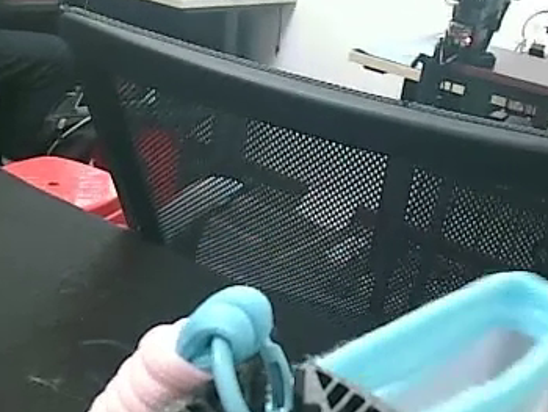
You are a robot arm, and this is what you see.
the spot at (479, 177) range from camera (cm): 45.7
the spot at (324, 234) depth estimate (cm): 55.5
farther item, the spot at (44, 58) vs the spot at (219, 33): spot at (219, 33)
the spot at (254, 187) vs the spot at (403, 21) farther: spot at (403, 21)
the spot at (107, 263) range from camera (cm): 61.0
